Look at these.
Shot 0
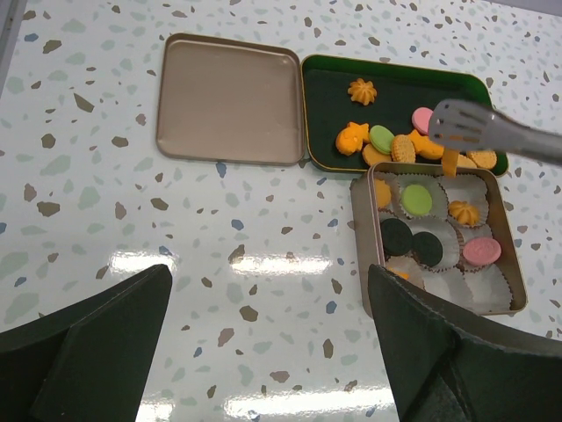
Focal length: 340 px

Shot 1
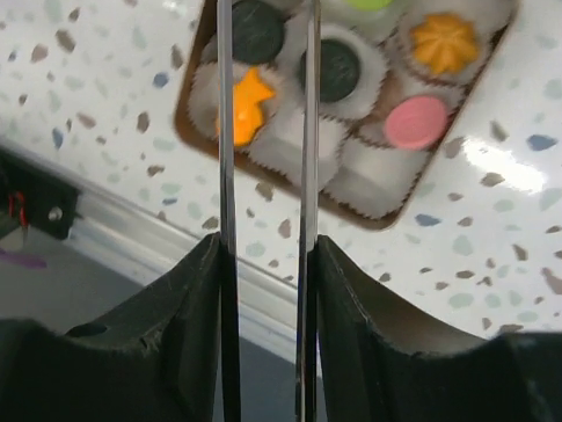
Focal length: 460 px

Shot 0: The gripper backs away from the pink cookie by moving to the left.
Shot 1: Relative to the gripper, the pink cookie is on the right.
